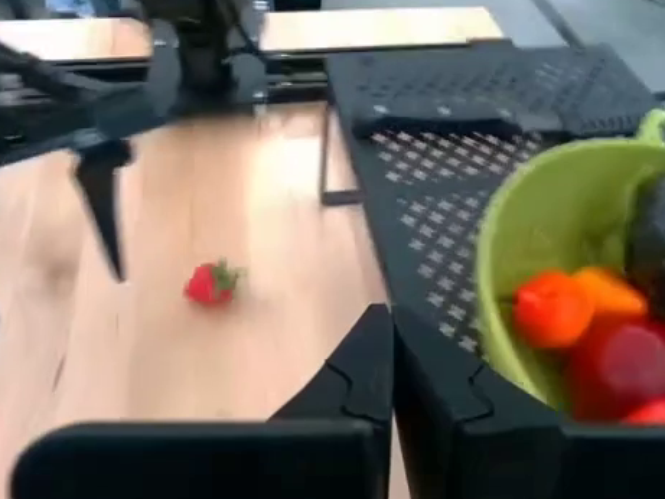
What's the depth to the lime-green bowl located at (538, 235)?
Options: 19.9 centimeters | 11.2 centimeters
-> 19.9 centimeters
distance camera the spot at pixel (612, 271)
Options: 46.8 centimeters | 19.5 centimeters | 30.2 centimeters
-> 19.5 centimeters
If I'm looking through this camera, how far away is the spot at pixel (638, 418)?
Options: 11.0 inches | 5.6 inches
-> 5.6 inches
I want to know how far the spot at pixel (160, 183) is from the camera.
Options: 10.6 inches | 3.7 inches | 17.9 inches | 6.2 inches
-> 17.9 inches
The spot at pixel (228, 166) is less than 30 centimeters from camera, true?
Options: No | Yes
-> No
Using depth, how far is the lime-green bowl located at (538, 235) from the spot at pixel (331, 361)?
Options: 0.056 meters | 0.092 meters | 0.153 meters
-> 0.153 meters
